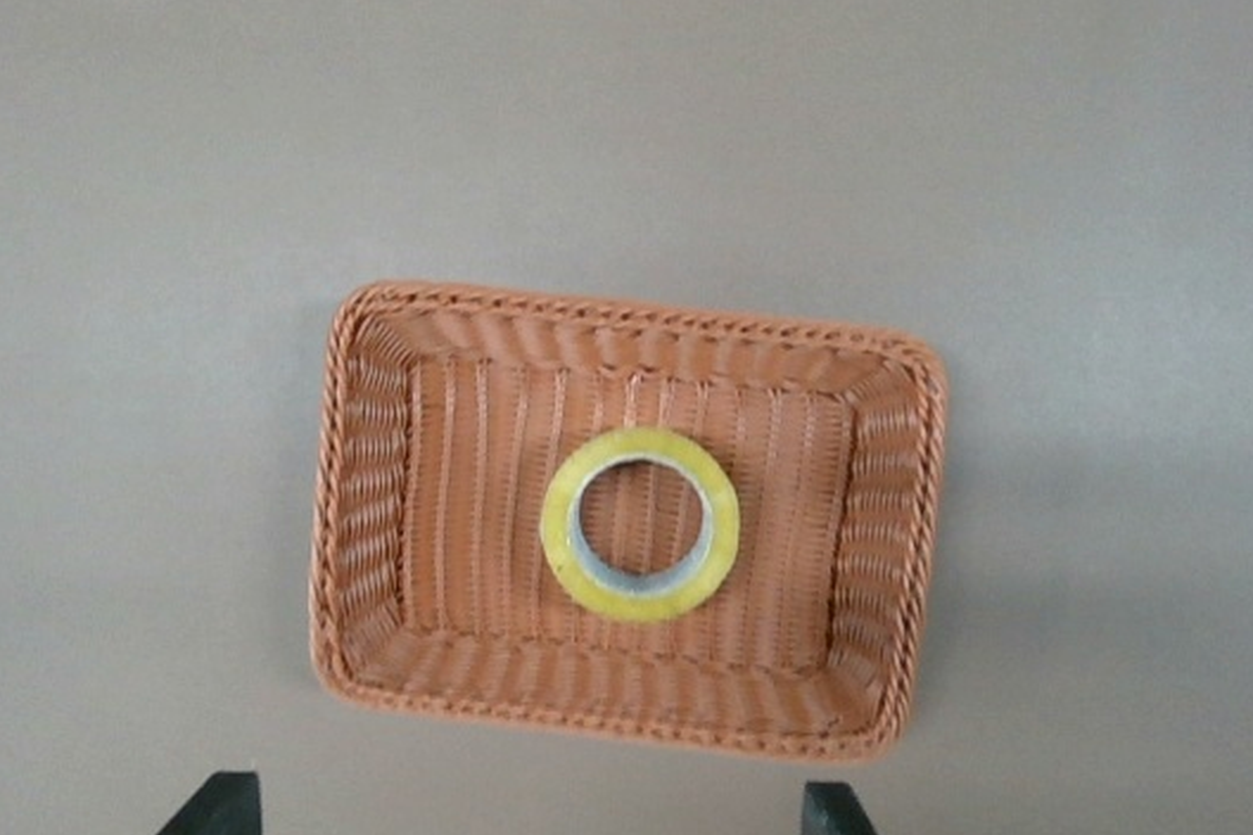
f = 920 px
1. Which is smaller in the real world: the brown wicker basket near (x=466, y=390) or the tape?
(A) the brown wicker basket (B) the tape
B
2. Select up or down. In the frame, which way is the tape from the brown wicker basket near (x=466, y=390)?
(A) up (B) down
B
